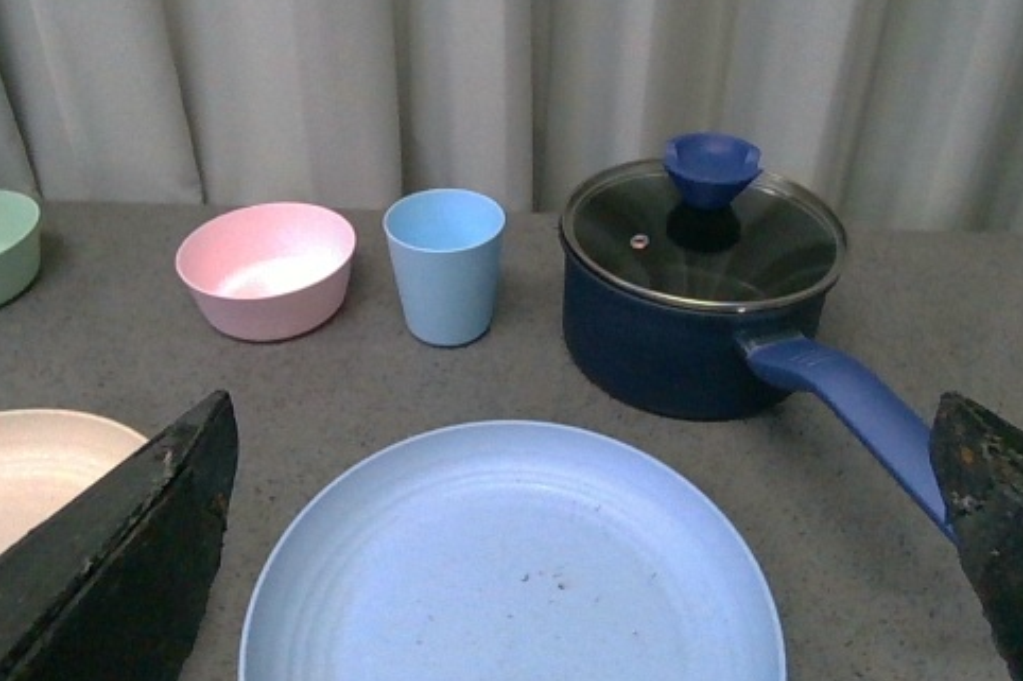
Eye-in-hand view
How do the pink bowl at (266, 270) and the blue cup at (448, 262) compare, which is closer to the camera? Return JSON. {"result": "blue cup"}
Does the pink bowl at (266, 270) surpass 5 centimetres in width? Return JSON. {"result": true}
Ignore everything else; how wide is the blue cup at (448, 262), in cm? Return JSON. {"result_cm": 6.7}
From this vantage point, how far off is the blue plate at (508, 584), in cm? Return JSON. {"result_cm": 39.8}
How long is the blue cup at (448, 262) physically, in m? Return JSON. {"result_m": 0.106}
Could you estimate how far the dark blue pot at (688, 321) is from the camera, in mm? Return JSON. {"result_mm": 455}
